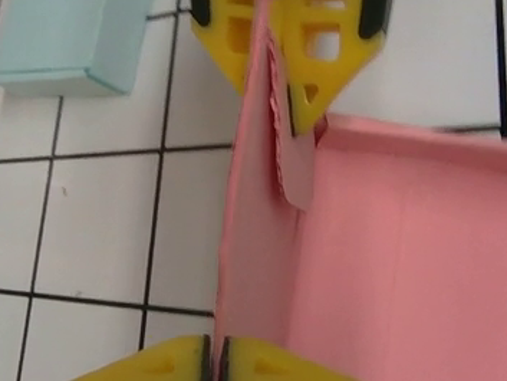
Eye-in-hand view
**Question:** To slide the light blue box @ (73, 25) away from the centre of the photo, which side of it should I push, left or right?
**Answer:** Right

**Question:** If the camera turned toward the pink paper box @ (412, 258) and badly overshot, from which edge of the view would the pink paper box @ (412, 258) leave, left or right?
**Answer:** Left

